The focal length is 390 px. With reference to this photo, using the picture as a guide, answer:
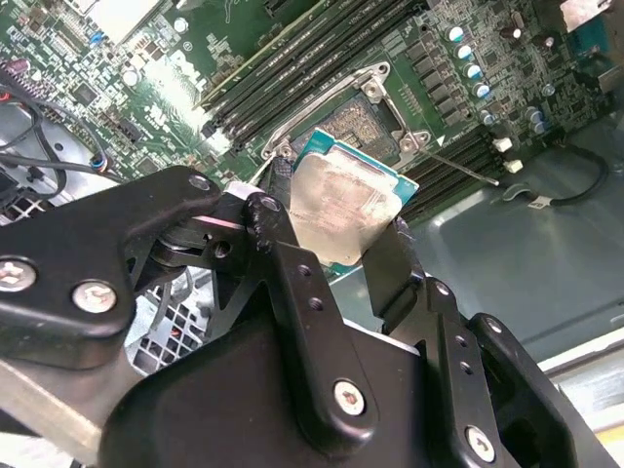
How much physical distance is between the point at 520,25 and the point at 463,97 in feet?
0.160

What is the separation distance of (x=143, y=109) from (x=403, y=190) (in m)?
0.192

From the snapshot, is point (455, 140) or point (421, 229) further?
point (421, 229)

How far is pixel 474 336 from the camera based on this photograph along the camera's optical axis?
9.8 centimetres

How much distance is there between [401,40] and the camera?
233mm

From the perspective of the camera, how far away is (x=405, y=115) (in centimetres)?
25.9

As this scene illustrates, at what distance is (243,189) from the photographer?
0.407 feet

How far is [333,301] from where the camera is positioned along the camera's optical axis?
8.2 cm

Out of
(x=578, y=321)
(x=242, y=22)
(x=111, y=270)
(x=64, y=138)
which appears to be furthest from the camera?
(x=64, y=138)

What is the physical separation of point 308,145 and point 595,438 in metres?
0.110

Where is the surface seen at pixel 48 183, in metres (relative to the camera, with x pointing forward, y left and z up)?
(0.298, 0.204, 0.038)

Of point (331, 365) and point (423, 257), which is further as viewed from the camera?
point (423, 257)

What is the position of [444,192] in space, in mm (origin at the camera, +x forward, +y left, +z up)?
(291, -101, 30)

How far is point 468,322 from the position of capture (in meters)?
0.114

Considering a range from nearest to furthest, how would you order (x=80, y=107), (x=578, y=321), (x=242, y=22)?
(x=578, y=321) < (x=242, y=22) < (x=80, y=107)

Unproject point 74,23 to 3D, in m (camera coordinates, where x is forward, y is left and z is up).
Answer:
(0.223, 0.137, 0.122)

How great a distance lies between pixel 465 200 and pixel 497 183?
2.5 centimetres

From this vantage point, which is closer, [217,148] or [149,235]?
[149,235]

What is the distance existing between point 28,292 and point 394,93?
9.40 inches

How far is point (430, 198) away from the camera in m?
0.294

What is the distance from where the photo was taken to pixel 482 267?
0.247 metres

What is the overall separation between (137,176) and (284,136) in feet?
0.364

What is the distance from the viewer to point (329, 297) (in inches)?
3.24
